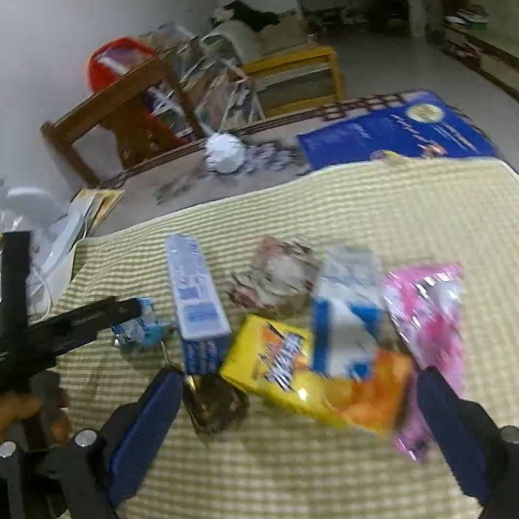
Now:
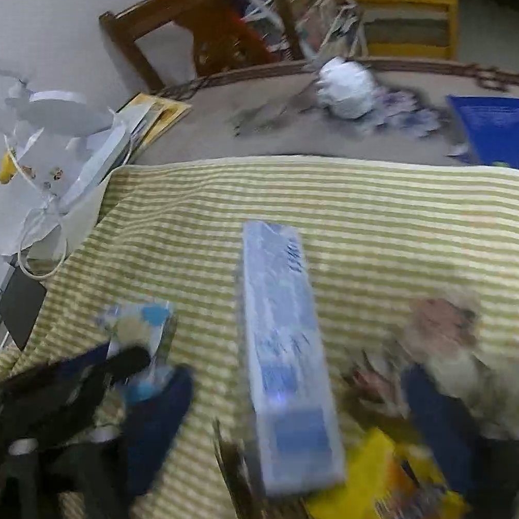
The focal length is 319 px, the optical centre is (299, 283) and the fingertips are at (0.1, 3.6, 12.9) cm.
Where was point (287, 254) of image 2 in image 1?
[190, 246]
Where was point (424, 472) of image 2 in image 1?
[284, 329]
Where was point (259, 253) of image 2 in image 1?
[174, 248]
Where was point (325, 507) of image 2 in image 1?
[230, 366]
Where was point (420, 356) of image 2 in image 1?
[262, 266]
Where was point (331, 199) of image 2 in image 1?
[221, 223]
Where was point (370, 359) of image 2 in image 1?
[238, 278]
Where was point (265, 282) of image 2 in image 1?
[179, 258]
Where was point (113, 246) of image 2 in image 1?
[85, 294]
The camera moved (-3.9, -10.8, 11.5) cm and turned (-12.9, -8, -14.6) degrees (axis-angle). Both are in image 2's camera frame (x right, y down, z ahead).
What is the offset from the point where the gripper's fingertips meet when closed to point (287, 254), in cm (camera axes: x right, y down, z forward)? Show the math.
Match in image 1: (190, 246)
Lens distortion: small
Without the rotation = (190, 246) rotated by (12.9, 8, 14.6) degrees = (255, 151)
Disparity in y = 151 - 254 = -103 px
Pixels from centre = 151 - 283 = -132 px
Depth = (focal length * move down - pixels from centre * move ahead) / disparity = (319 * (-10.8) - (-132) * 11.5) / (-103) = (-3445.2 - (-1518)) / (-103) = -1927.2 / (-103) = 18.7 cm
Right of the camera = (x - centre x) * depth / focal length = (287 - 299) * 18.7 / 319 = -0.7 cm
Down from the camera = (y - centre y) * depth / focal length = (254 - 283) * 18.7 / 319 = -1.7 cm
From the fingertips = (right, down, depth) - fingertips = (-0.7, -1.7, 18.7) - (0.1, 3.6, 12.9) = (-0.8, -5.3, 5.8) cm
If I closed now, would that point be between the fingertips? no
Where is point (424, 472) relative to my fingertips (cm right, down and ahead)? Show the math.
Match in image 1: (284, 329)
Lens distortion: too large to triangulate
Estimated depth ≈ 12.2 cm
Right of the camera ≈ 5.9 cm
Down from the camera ≈ 8.9 cm
From the fingertips = (right, down, depth) - fingertips = (5.9, 8.9, 12.2) - (0.1, 3.6, 12.9) = (5.8, 5.3, -0.7) cm
If I closed now, would that point be between the fingertips? no
